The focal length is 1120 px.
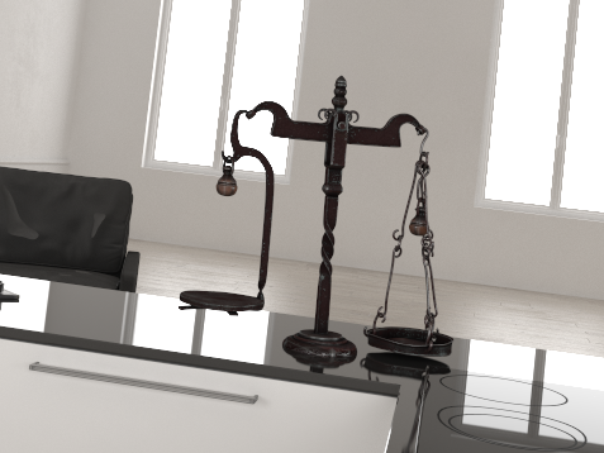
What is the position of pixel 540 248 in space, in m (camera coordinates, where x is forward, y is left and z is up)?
(12.35, -2.57, -0.22)

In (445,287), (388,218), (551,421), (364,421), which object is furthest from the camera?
(388,218)

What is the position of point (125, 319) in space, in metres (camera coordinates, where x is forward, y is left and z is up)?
(2.08, 0.32, -0.17)

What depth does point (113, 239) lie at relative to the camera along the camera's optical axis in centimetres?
588

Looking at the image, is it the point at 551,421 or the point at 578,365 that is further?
the point at 578,365

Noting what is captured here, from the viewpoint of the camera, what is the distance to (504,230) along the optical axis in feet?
40.7

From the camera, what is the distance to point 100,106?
12927 mm

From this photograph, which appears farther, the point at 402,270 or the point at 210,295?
the point at 402,270

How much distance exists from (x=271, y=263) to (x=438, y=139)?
7.62 feet

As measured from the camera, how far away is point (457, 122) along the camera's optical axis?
12.4 m

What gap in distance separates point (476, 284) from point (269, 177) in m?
10.6

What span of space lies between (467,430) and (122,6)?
11902 millimetres

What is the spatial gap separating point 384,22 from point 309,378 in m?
11.0

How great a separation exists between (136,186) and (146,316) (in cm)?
1092

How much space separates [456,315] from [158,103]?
4994mm

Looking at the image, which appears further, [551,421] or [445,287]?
[445,287]

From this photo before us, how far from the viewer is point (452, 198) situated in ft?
40.8

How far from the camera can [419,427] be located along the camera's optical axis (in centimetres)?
150

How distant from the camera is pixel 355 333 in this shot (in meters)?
2.24

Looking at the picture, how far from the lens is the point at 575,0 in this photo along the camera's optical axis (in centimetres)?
1228

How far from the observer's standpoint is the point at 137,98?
12869mm

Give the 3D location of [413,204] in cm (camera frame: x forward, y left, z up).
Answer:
(1251, -123, 25)

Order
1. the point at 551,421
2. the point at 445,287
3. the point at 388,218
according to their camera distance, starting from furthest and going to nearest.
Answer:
the point at 388,218 > the point at 445,287 > the point at 551,421
